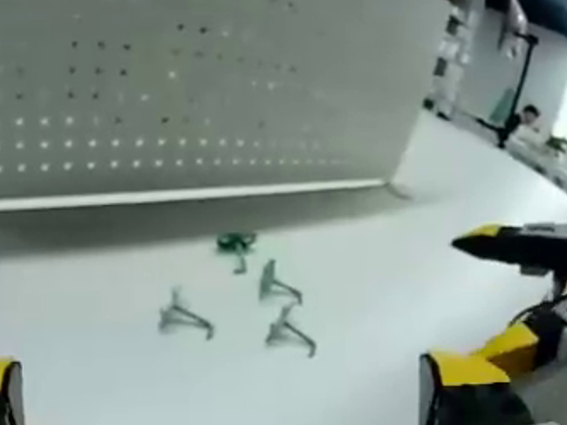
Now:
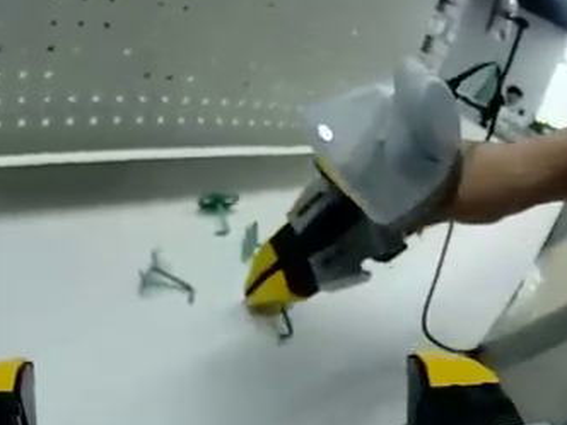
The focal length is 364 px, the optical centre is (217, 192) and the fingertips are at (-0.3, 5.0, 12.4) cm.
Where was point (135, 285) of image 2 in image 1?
[155, 323]
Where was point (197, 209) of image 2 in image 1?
[216, 248]
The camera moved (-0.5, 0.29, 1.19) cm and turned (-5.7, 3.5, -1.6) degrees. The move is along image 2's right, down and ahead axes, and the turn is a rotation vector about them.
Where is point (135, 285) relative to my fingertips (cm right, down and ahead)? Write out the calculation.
In image 1: (155, 323)
Lens distortion: small
With the camera's turn undone = (155, 323) rotated by (5.7, -3.5, 1.6) degrees = (131, 283)
Shift in x = 131 - 135 = -4 px, too small to triangulate
Depth by eye ~ 27.0 cm
Right of the camera ~ -6.3 cm
Down from the camera ~ 7.2 cm
From the fingertips = (right, down, depth) - fingertips = (-6.3, 7.2, 27.0) - (-0.3, 5.0, 12.4) = (-6.0, 2.2, 14.6) cm
Is that point where the fingertips would close? no
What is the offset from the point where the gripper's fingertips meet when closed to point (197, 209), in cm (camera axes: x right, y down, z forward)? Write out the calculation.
In image 1: (216, 248)
Lens distortion: small
With the camera's turn undone = (216, 248) rotated by (5.7, -3.5, 1.6) degrees = (193, 211)
Shift in x = 193 - 197 = -4 px, too small to triangulate
Depth by eye ~ 37.0 cm
Right of the camera = (x - centre x) * depth / focal length = (197 - 217) * 37.0 / 364 = -2.0 cm
Down from the camera = (y - centre y) * depth / focal length = (209 - 192) * 37.0 / 364 = 1.7 cm
From the fingertips = (right, down, depth) - fingertips = (-2.0, 1.7, 37.0) - (-0.3, 5.0, 12.4) = (-1.7, -3.3, 24.6) cm
Is that point where the fingertips would close? no
